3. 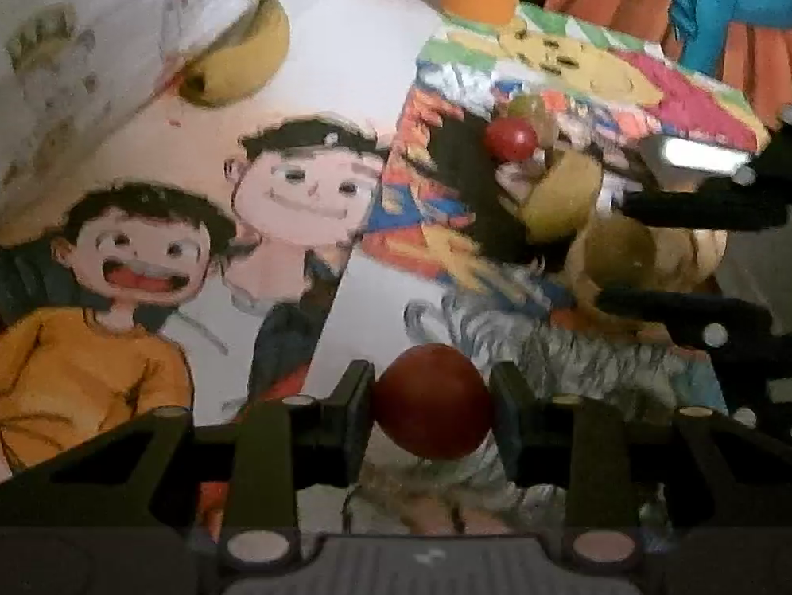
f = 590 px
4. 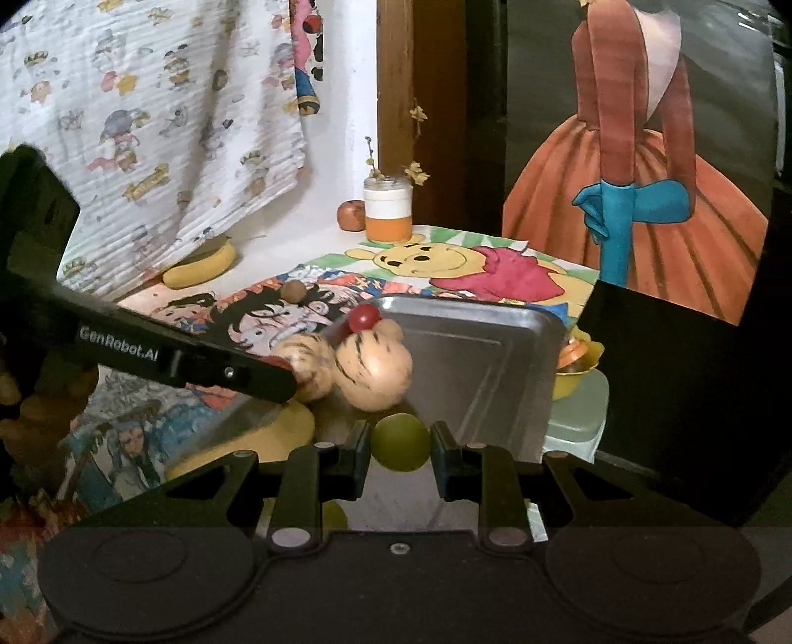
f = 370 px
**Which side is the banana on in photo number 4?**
Left.

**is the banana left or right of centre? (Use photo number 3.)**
Left.

